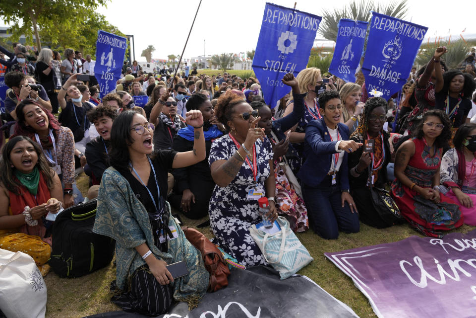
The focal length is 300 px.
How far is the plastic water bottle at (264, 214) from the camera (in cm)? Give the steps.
Edges: (262, 197), (268, 228)
Physical size ≈ 36.7 cm
Size in pixels = sqrt((268 - 262)^2 + (228 - 197)^2) = 32 px
Depth = focal length * physical size / size in pixels = 300 * 36.7 / 32 = 344.1 cm
